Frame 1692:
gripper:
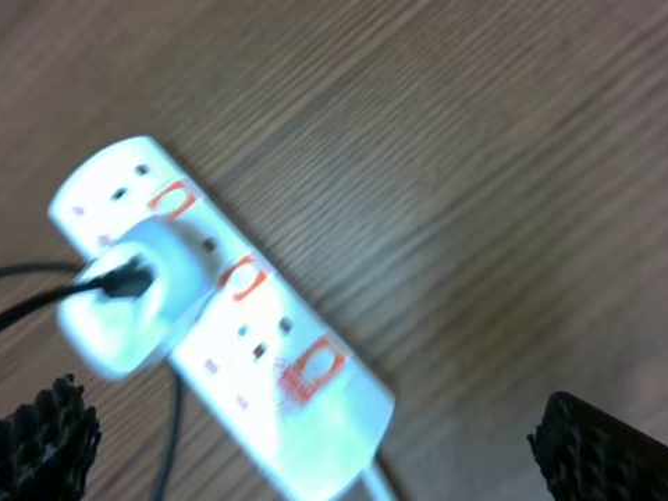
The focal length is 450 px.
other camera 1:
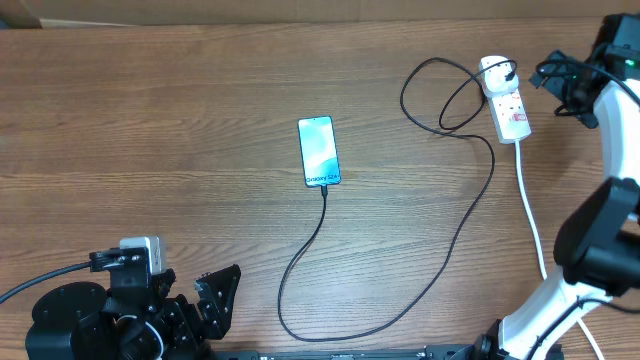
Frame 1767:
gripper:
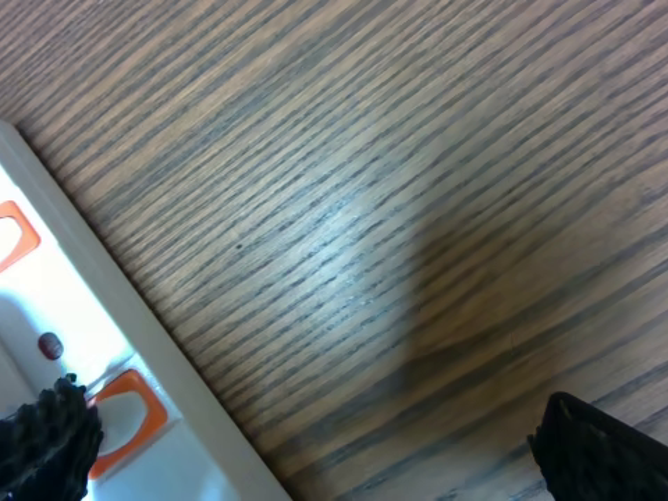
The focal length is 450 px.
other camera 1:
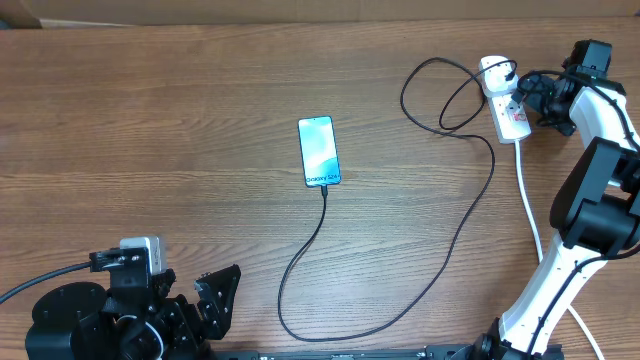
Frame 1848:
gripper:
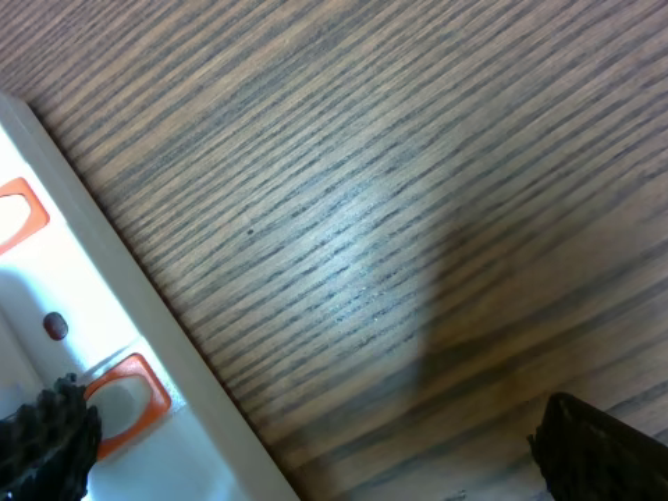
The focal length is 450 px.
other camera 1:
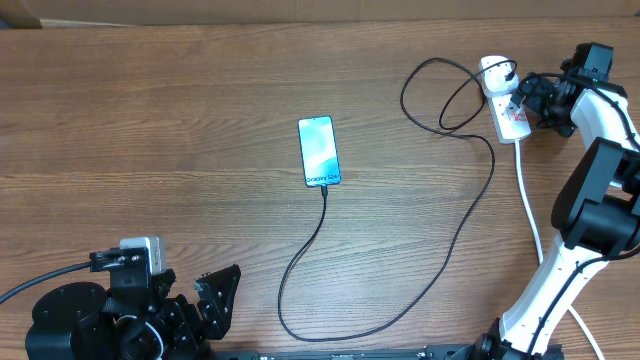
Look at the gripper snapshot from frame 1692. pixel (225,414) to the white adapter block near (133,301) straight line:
7 cm.
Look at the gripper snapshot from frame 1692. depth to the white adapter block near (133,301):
19 cm.
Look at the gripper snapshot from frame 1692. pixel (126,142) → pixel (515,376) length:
23 cm.
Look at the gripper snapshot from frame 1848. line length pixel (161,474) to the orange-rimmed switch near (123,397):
2 cm.
